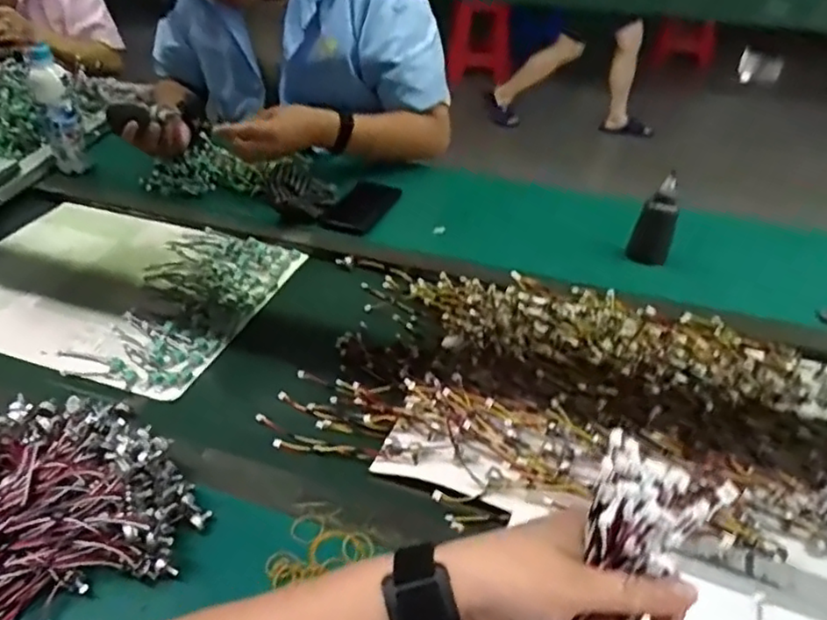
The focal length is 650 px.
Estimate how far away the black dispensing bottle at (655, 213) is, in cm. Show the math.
Opposite edges: (673, 171), (642, 264)
Actual size ~ 13.8 cm
Size in the image = sqrt((673 - 642)**2 + (264 - 171)**2) = 98 px
Distance from the camera = focal length * actual size / size in the image = 650 * 13.8 / 98 = 91.5 cm
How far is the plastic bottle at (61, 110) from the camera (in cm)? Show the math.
Opposite edges: (35, 45), (78, 175)
Actual size ~ 23.1 cm
Size in the image = sqrt((78 - 35)**2 + (175 - 45)**2) = 137 px
Distance from the camera = focal length * actual size / size in the image = 650 * 23.1 / 137 = 109.6 cm
